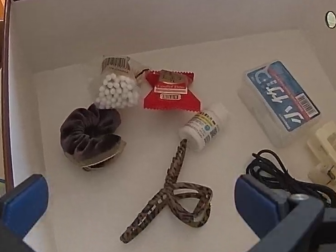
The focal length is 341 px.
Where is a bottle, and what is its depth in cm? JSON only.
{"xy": [202, 127], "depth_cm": 31.0}
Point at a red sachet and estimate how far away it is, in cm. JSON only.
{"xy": [168, 93], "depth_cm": 31.9}
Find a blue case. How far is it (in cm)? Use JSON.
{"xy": [280, 98], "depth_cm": 32.5}
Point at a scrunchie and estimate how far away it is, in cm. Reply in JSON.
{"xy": [92, 133], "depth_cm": 30.3}
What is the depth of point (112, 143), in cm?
28.9
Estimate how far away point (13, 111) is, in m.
0.231
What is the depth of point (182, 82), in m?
0.332
